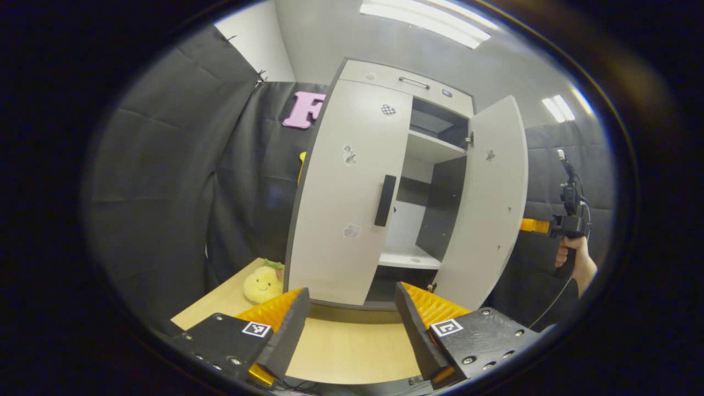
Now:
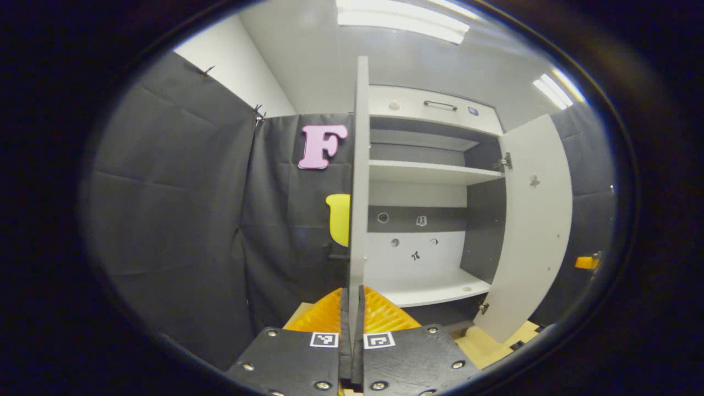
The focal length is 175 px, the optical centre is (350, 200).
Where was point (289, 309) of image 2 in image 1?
[241, 259]
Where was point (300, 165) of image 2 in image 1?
[285, 123]
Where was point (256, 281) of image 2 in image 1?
[219, 227]
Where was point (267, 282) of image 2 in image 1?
[228, 229]
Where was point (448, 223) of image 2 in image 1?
[410, 195]
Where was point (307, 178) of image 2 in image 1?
[288, 135]
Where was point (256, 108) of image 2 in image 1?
[260, 72]
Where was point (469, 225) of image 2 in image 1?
[430, 201]
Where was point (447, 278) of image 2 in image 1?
[400, 248]
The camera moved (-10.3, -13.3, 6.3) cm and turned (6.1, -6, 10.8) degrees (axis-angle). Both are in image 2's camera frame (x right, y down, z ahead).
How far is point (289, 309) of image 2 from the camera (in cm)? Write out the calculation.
In image 1: (241, 259)
Lens distortion: too large to triangulate
Depth by eye ≈ 90.3 cm
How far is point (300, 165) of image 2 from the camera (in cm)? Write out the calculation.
In image 1: (285, 123)
Lens distortion: too large to triangulate
Depth by eye ≈ 100.1 cm
